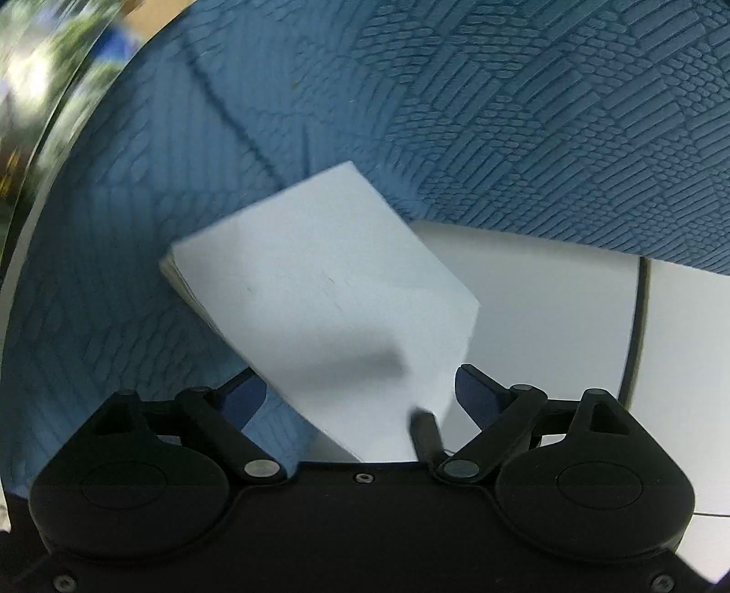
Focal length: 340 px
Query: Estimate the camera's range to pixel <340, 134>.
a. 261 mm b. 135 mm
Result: a
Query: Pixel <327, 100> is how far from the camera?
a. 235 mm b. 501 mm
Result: a
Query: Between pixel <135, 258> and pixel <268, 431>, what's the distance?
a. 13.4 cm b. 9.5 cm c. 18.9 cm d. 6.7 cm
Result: c
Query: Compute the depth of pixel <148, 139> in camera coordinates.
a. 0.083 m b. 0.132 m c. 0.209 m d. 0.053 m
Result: b
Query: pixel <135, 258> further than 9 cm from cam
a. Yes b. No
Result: a
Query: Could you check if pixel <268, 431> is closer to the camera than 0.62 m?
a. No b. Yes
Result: b
